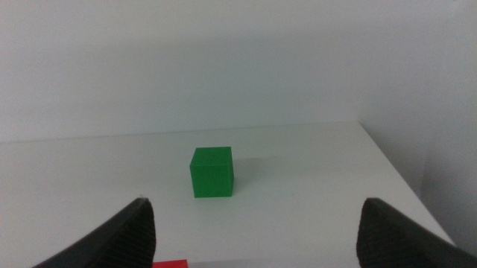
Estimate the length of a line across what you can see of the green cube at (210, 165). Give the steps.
Actual span ≈ 6.7 cm
Endpoints: (210, 148), (212, 197)
Span in the image = √((212 − 210)² + (197 − 148)²) = 49 px
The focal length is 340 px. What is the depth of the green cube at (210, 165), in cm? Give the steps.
Depth = focal length × actual span ÷ span in the image = 340 × 6.7 ÷ 49 = 46.5 cm
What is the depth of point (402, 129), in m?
0.655
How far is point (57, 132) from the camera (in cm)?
65.8
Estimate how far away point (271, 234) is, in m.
0.381
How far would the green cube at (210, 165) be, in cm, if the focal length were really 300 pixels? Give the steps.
Depth = focal length × actual span ÷ span in the image = 300 × 6.7 ÷ 49 = 41.0 cm
